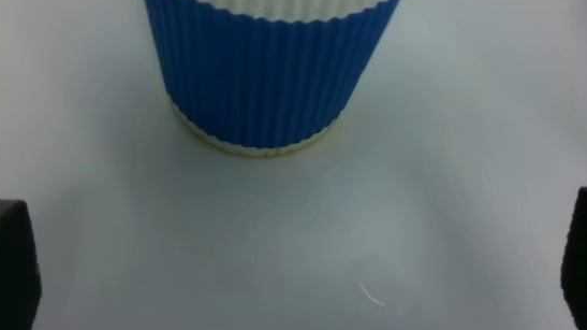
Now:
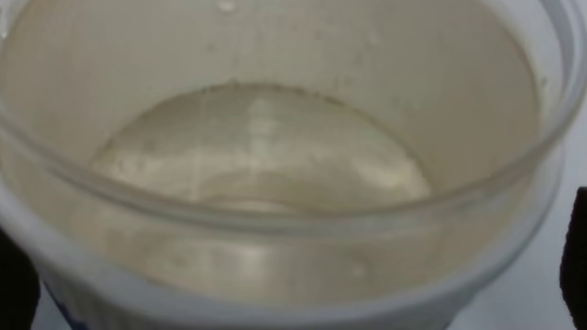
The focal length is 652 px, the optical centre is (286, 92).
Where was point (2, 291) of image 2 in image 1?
on the gripper
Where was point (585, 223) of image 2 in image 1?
on the gripper
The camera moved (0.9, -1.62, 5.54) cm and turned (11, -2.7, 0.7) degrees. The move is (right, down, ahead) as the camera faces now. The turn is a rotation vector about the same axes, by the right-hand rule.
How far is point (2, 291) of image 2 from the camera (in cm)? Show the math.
Match in image 1: it moves with the camera, so can't triangulate
Depth: about 10.5 cm
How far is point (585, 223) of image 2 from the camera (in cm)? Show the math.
Match in image 1: it moves with the camera, so can't triangulate
Depth: about 11.5 cm
